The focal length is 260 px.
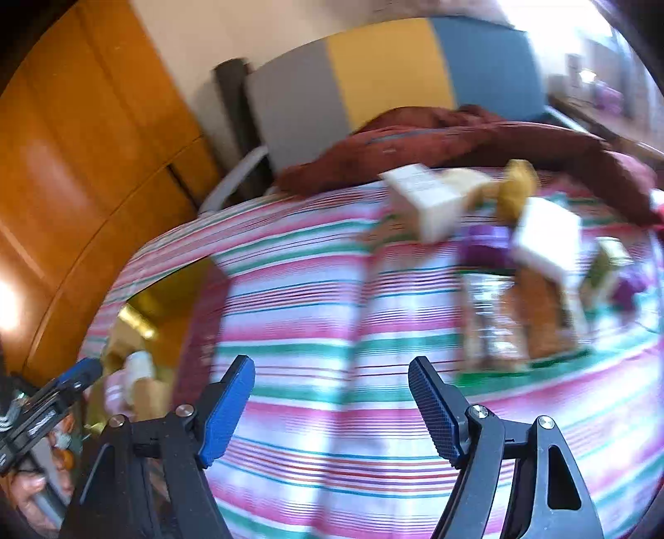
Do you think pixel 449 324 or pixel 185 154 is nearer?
pixel 449 324

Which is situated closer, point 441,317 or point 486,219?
point 441,317

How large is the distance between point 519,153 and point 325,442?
471 mm

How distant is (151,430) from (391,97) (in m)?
0.941

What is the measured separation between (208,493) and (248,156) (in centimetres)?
104.7

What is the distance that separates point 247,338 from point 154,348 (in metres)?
0.204

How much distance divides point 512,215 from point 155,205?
124.8 cm

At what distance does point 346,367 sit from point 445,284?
123 mm

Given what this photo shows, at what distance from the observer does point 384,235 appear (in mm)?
302

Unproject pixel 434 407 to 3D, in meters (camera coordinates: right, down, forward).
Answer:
(0.037, 0.042, 0.080)

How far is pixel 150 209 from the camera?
88.1cm

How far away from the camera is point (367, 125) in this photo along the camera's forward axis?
17.05 inches

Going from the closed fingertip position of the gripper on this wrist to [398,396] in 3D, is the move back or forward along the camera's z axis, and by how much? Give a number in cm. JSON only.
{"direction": "forward", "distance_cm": 5.3}

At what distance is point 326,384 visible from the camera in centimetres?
21.4

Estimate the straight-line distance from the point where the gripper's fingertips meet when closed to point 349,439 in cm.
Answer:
9.3

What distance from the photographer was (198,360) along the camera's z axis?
0.234 metres

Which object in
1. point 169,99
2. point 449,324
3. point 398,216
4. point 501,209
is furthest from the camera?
point 169,99

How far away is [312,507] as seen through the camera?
14.7 centimetres

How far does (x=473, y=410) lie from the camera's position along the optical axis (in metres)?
0.068

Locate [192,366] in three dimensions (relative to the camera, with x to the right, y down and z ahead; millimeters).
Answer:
(-140, 77, 223)

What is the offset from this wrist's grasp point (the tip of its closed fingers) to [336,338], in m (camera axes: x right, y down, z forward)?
(0.004, 0.009, 0.111)

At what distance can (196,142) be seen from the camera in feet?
3.541

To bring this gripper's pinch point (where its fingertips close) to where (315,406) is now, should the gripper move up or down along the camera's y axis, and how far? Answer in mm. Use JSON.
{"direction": "down", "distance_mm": 63}

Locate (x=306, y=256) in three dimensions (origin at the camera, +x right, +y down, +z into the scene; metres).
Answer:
(-0.032, -0.043, 0.324)

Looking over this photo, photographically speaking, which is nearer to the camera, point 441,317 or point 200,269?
point 441,317

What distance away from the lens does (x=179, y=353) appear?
304 mm

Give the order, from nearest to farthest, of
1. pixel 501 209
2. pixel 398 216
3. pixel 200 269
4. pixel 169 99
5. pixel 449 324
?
pixel 449 324 → pixel 501 209 → pixel 398 216 → pixel 200 269 → pixel 169 99
